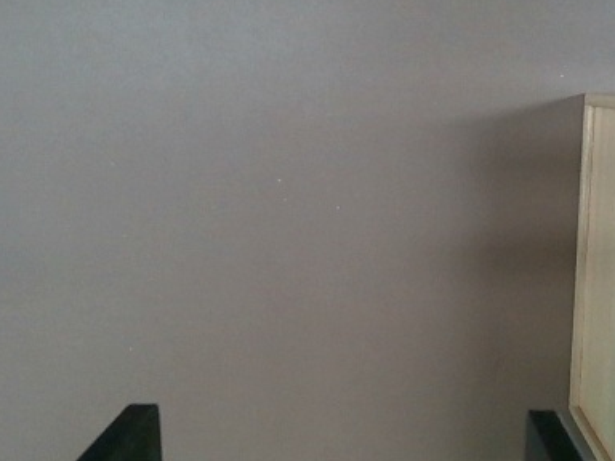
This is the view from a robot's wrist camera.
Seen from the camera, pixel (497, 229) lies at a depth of 25 in.
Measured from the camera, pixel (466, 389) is 26 in away.
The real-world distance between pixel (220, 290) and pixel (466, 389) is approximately 11 in.
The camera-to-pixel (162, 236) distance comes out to 26 in.
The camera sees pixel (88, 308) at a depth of 28 in.
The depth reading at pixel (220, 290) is 27 in.
